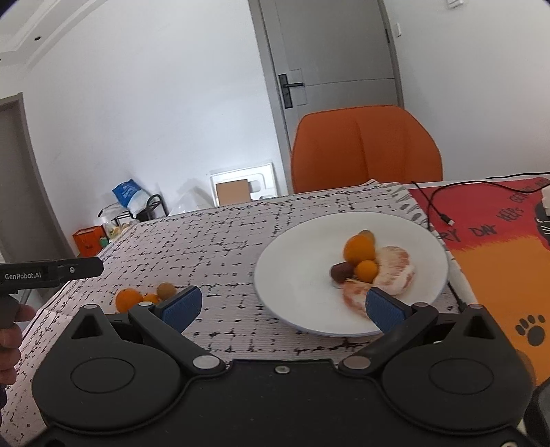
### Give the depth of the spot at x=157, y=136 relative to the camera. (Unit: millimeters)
1690 millimeters

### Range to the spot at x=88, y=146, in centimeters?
172.5 centimeters

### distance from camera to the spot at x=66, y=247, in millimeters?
2050 millimeters

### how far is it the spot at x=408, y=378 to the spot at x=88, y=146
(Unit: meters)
2.547 meters

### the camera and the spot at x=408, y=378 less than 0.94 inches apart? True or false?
False

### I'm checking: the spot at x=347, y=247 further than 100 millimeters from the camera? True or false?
True

